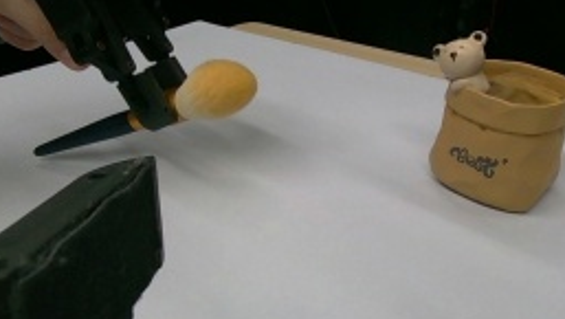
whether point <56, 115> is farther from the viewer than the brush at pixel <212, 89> Yes
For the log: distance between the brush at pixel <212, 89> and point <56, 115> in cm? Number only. 23.1
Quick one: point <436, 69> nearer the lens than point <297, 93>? No
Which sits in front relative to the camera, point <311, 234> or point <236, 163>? point <311, 234>
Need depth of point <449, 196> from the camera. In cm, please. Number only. 31.0
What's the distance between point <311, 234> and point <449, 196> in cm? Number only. 9.7
